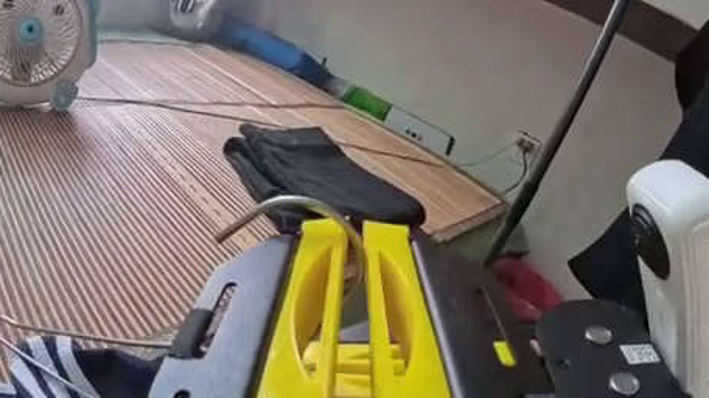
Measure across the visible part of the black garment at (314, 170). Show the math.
Real size ~ 45.7 cm
Opposite edges: (225, 151), (397, 188)
Size in pixels = sqrt((397 - 225)**2 + (188 - 151)**2) = 176 px
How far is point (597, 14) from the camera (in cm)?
139.9
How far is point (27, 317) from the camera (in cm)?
47.2
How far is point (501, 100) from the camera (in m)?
1.876
